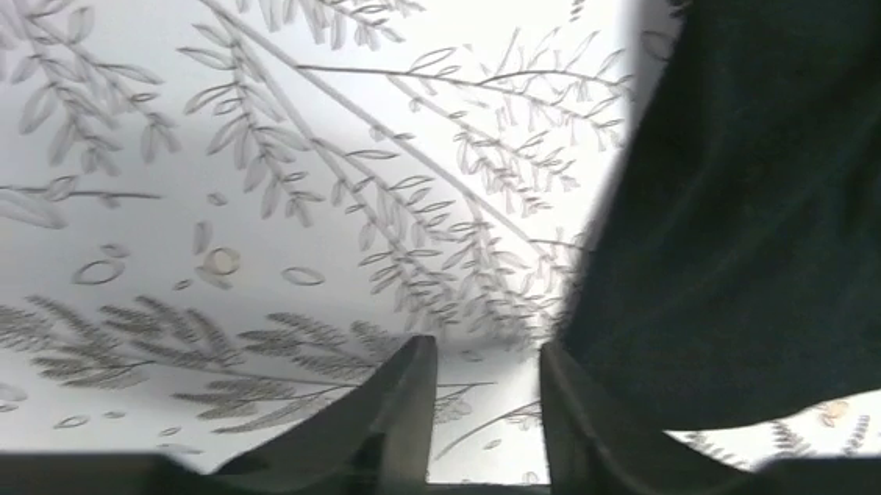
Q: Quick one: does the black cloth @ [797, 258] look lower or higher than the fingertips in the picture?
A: higher
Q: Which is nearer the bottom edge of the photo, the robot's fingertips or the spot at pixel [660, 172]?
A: the robot's fingertips
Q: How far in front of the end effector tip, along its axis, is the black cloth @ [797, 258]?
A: 1.1 in
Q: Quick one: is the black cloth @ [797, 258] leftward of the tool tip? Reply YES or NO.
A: NO
